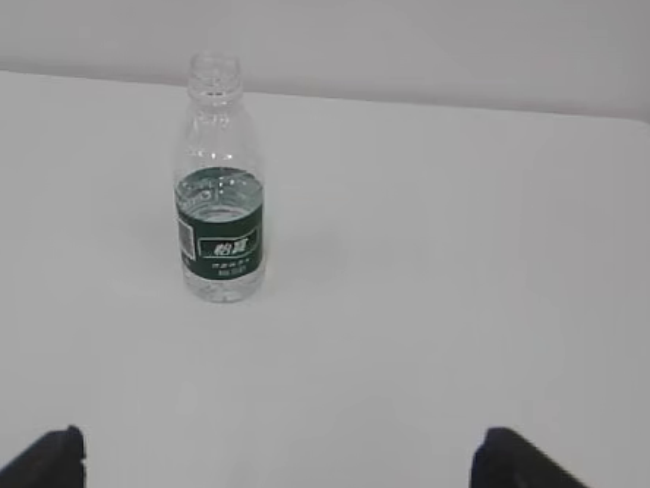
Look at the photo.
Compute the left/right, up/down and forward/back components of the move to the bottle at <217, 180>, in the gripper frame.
left by 3.0 cm, down by 4.5 cm and forward by 34.7 cm

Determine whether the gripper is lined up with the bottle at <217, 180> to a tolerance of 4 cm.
no

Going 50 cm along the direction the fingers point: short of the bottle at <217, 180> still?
no

